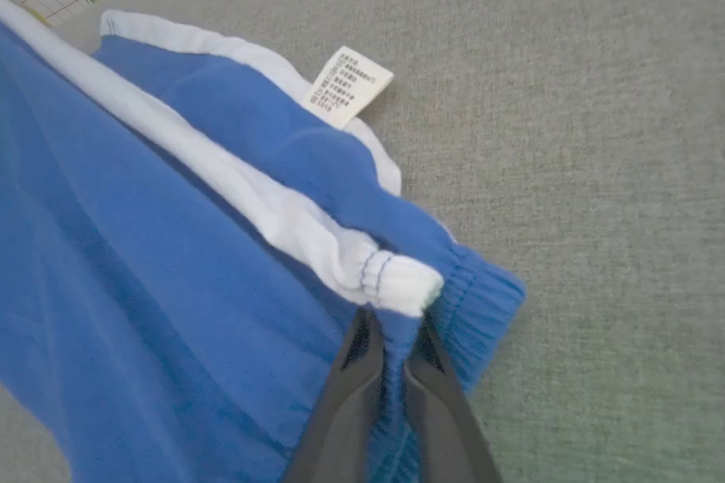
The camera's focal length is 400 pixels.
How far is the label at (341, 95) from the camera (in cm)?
14.4
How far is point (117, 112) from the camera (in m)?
0.150
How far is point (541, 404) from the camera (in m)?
0.096
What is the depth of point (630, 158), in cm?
10.2
